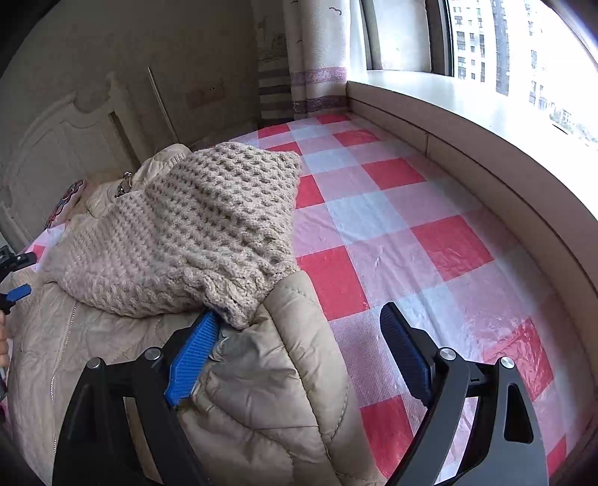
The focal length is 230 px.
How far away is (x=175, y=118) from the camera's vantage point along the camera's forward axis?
31.72 inches

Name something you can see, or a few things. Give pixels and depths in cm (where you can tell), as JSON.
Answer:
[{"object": "curtain", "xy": [318, 56], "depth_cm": 29.5}, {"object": "white headboard", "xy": [56, 150]}, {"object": "long window ledge", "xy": [486, 150]}, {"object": "jacket", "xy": [262, 393], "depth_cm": 8.0}]

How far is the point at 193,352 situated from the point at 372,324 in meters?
0.099

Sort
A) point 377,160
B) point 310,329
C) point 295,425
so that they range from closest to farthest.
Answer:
point 295,425 → point 310,329 → point 377,160

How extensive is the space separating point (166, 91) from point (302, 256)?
1.049 m

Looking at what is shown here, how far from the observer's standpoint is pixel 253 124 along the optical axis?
884 mm

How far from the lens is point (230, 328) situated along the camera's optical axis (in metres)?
0.108

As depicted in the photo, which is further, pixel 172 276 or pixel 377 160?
pixel 377 160

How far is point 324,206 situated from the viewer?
0.206m

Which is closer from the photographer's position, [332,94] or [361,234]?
[361,234]

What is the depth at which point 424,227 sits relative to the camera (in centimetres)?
16.9

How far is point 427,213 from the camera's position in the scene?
17.9cm

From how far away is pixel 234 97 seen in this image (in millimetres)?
830

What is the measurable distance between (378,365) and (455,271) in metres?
0.086

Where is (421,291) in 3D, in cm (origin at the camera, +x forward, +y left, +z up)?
(13.5, -7.9, -2.7)

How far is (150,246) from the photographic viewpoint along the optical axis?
141 mm

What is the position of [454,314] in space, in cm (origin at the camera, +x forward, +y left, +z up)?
(11.9, -9.7, -4.1)

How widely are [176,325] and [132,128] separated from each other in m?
1.102
